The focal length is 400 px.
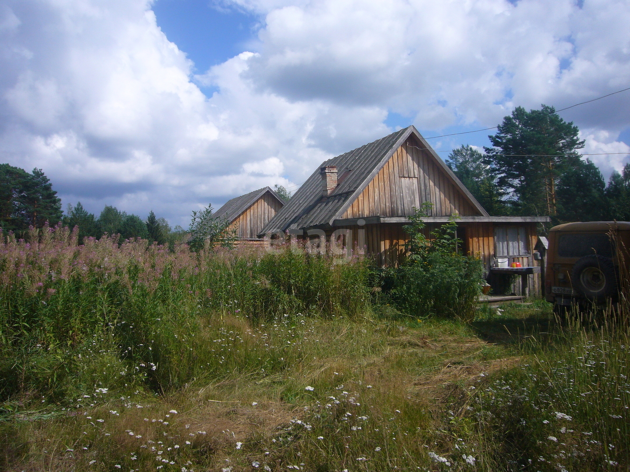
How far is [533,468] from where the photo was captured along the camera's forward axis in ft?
9.48

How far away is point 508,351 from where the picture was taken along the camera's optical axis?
19.7 ft

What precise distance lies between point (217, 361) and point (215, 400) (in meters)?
0.76

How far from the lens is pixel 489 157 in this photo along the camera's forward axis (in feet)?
122

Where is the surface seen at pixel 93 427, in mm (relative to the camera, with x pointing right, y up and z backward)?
(-1974, -1705, -3570)

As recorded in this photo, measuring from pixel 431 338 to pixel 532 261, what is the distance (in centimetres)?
818

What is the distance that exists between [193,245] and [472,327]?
7128 millimetres

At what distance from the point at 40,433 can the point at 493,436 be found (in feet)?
12.7

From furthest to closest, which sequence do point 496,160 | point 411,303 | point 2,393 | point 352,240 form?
point 496,160, point 352,240, point 411,303, point 2,393

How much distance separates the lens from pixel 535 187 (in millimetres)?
32812

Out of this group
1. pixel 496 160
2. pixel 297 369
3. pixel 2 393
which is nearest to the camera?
pixel 2 393

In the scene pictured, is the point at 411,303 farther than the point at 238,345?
Yes

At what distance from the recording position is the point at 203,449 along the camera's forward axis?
10.8ft

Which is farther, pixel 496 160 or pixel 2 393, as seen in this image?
pixel 496 160

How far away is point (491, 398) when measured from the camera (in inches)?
152

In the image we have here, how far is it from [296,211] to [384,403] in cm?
1200

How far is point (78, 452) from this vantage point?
3217 mm

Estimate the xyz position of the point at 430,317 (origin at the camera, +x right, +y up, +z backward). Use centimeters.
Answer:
(243, -172, -841)

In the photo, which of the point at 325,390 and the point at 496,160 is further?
the point at 496,160

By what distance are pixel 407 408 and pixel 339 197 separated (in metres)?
9.41

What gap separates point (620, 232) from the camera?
772 centimetres

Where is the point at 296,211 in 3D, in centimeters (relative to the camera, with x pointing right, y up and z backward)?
(-72, 96, -1559)

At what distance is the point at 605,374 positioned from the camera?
3578 mm
